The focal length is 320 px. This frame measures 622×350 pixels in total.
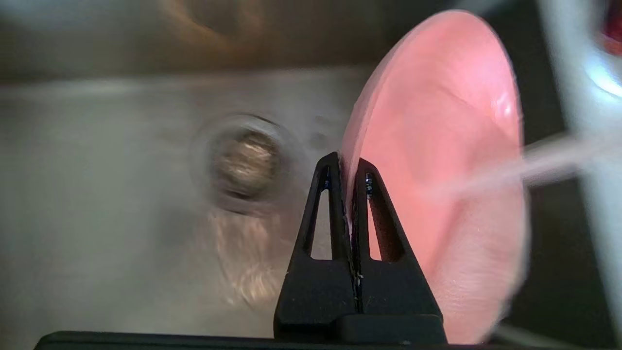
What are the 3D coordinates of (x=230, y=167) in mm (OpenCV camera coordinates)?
(-93, -12, 360)

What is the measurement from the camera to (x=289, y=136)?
0.396 metres

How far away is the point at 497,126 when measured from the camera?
207 millimetres

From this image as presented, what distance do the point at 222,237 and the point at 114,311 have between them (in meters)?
0.120

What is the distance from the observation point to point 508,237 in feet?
0.718

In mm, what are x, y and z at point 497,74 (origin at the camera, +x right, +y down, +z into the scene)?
(113, -63, 192)

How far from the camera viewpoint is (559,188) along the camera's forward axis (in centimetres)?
30.5

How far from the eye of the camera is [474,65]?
0.183m

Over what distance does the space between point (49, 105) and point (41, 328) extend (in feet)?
0.652

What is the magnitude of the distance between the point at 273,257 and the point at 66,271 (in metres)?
0.199

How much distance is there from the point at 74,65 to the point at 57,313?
21.9 centimetres

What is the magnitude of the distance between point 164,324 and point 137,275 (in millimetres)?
57

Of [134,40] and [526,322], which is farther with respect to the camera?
[526,322]

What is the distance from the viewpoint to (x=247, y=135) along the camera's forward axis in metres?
0.371

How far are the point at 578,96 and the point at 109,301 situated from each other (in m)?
0.473

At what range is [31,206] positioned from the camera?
278 millimetres

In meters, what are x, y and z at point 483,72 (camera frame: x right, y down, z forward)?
(0.102, -0.064, 0.188)

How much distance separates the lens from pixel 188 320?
12.91 inches

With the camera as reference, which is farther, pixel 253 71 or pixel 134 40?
pixel 253 71

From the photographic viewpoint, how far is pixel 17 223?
27.4cm
